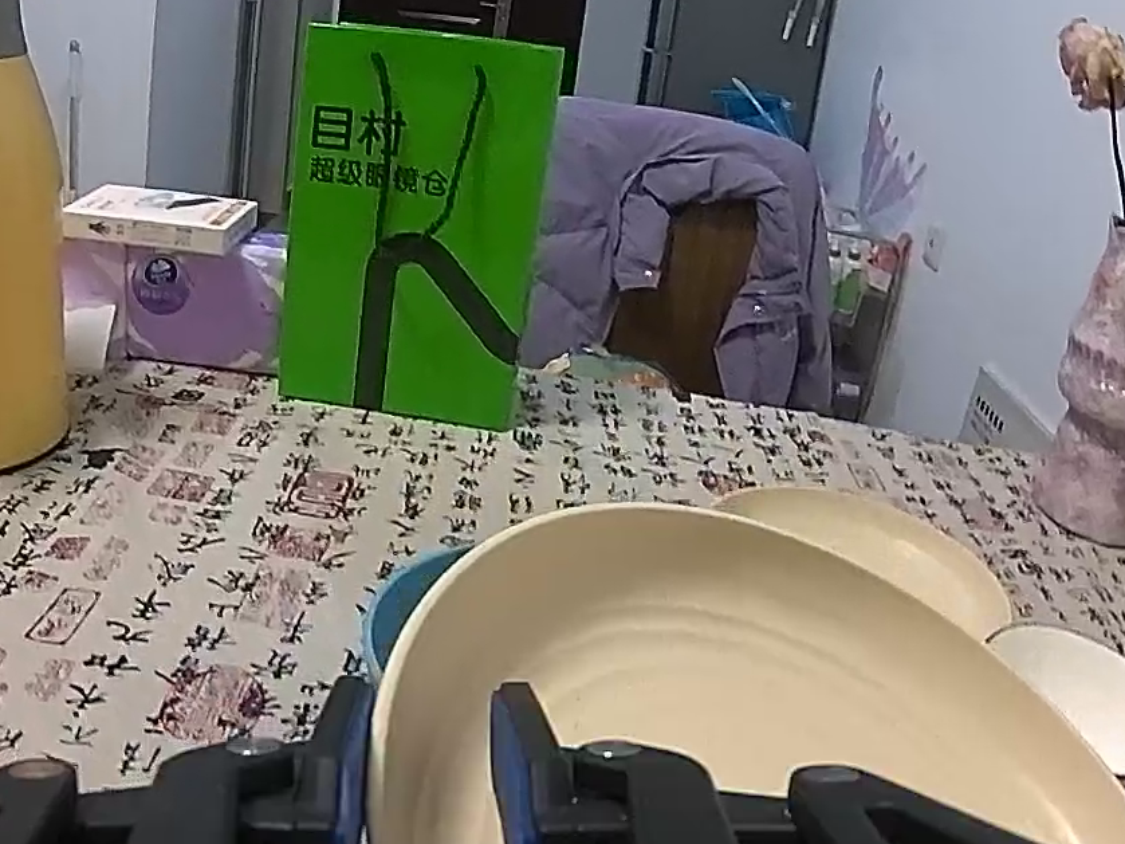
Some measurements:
### I'm curious how long the green paper bag at pixel (424, 136) is.
A) 265 millimetres
B) 482 millimetres
C) 146 millimetres
A

### For my lab report, what is the width of the green paper bag at pixel (424, 136)?
A) 41 millimetres
B) 105 millimetres
C) 66 millimetres
D) 169 millimetres
D

### Now find how far the green paper bag at pixel (424, 136) is from the large cream plate at pixel (848, 523).
A) 620 millimetres
B) 228 millimetres
C) 376 millimetres
C

### How far away from the viewer does the green paper bag at pixel (424, 136) sit?
A) 1583 millimetres
B) 1008 millimetres
C) 642 millimetres
D) 2485 millimetres
C

